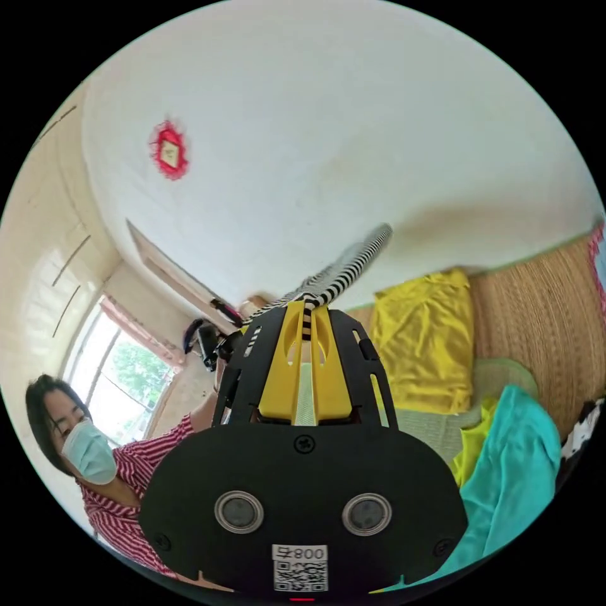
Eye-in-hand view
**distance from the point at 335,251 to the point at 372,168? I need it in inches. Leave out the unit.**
11.0

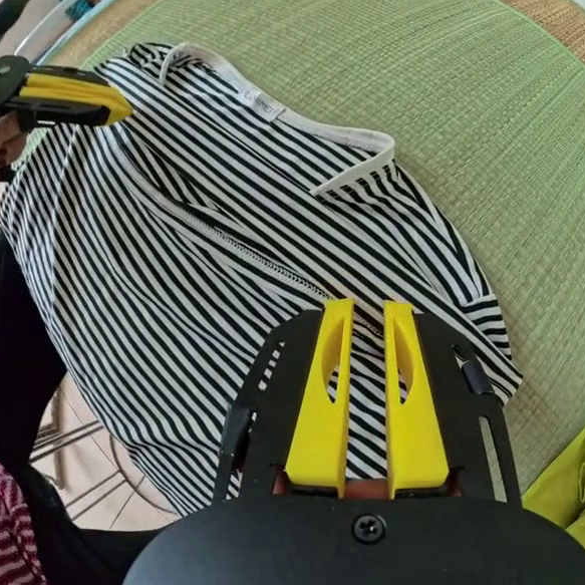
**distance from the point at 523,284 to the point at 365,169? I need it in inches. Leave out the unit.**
6.0

